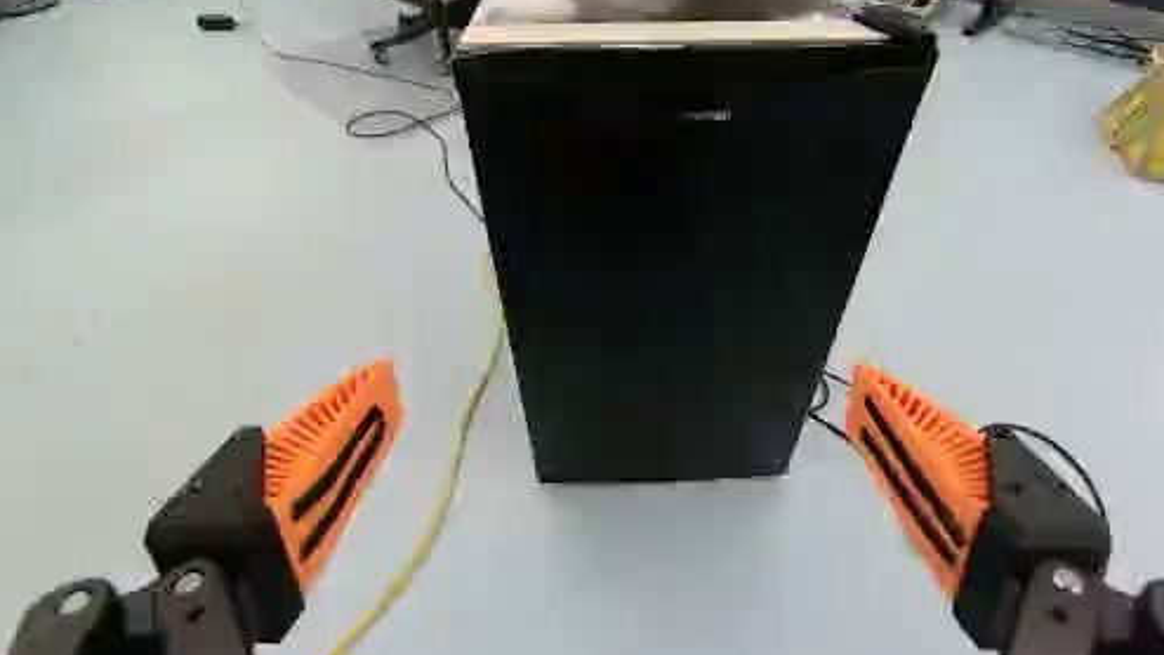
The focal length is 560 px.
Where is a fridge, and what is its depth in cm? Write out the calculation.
Pixel: (696, 257)
Endpoints: (483, 222), (885, 201)
Span in the image = √((885 − 483)² + (222 − 201)²) = 403 px
Physical span ≈ 45.6 cm
Depth = focal length × physical span ÷ span in the image = 560 × 45.6 ÷ 403 = 63.4 cm
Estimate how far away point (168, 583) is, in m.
0.101
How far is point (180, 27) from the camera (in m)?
3.009
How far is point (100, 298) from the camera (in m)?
1.408
